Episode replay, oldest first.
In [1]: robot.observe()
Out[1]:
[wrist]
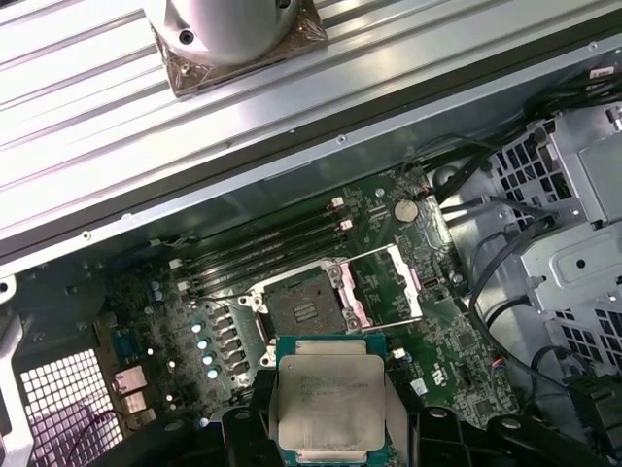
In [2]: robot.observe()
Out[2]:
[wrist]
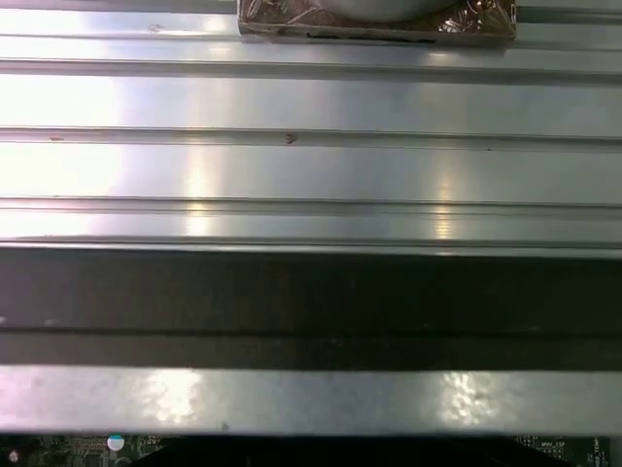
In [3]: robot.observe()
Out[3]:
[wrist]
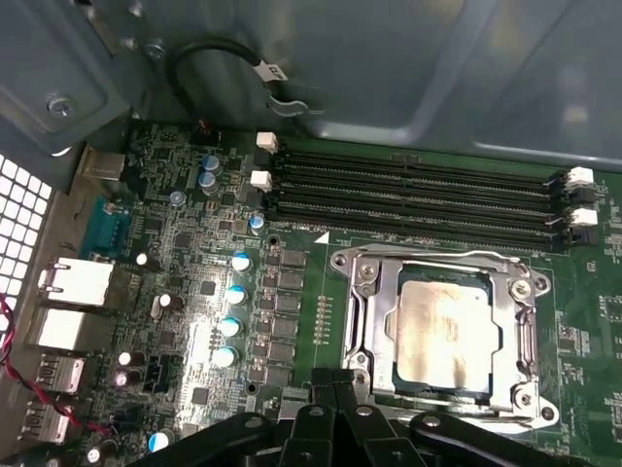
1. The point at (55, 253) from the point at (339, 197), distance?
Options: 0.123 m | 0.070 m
0.123 m
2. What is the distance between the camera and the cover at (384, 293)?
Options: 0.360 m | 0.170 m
0.170 m
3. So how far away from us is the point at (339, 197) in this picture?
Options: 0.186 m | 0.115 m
0.186 m
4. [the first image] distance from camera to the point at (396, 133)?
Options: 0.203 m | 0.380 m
0.203 m
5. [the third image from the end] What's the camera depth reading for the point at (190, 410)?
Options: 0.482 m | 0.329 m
0.329 m
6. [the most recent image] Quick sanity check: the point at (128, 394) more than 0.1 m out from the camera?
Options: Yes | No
Yes
